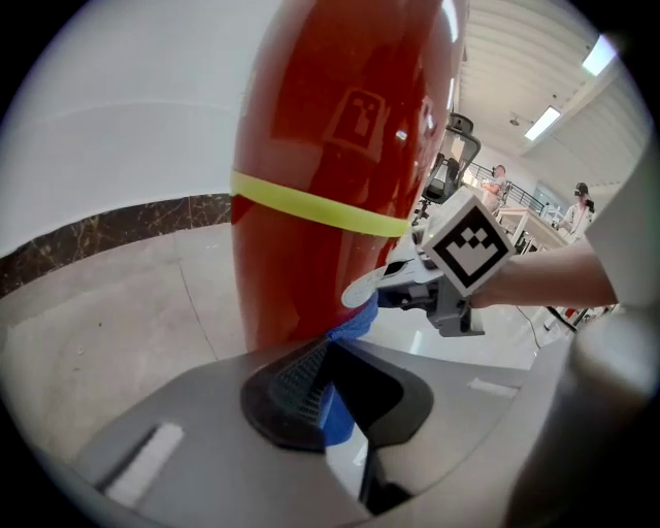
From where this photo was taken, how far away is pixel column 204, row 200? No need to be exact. 0.36 metres
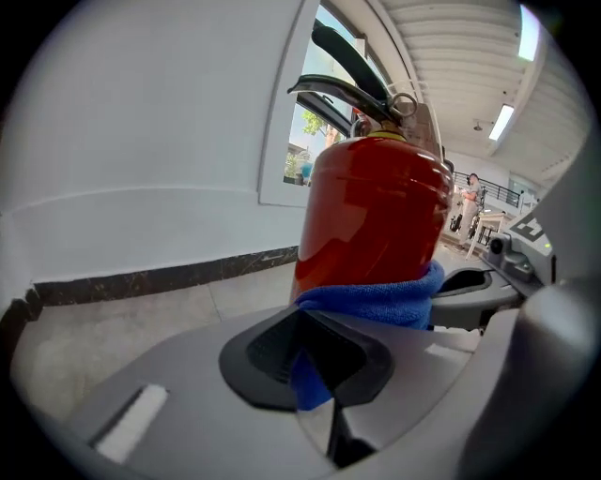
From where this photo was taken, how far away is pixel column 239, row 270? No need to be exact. 0.54 metres
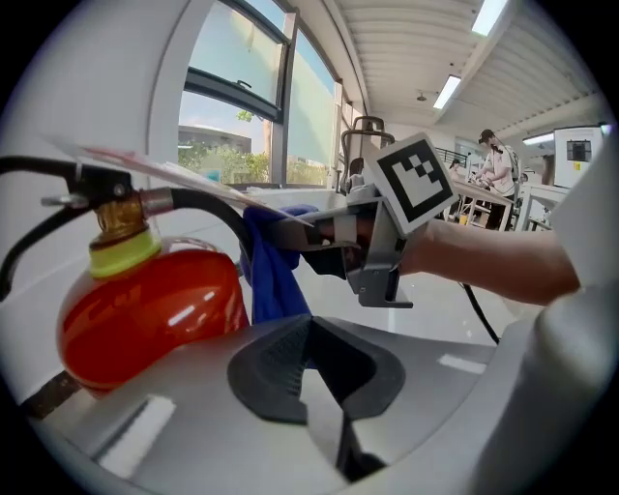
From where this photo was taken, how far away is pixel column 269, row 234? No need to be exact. 0.14 metres
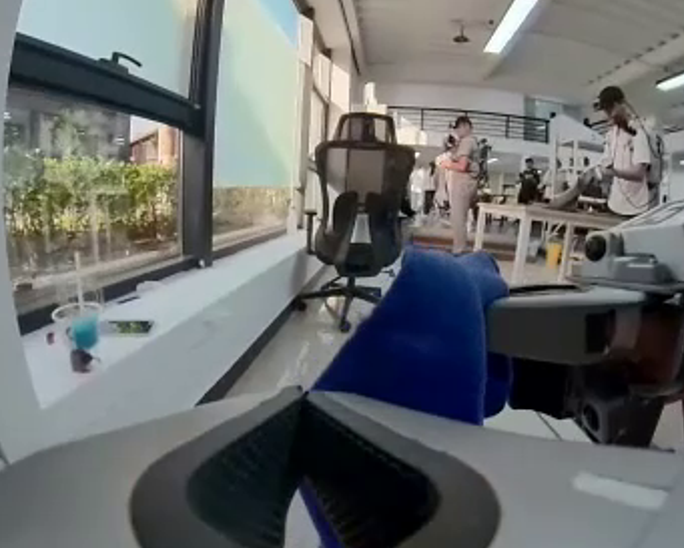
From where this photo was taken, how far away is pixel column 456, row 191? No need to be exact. 3.56 metres
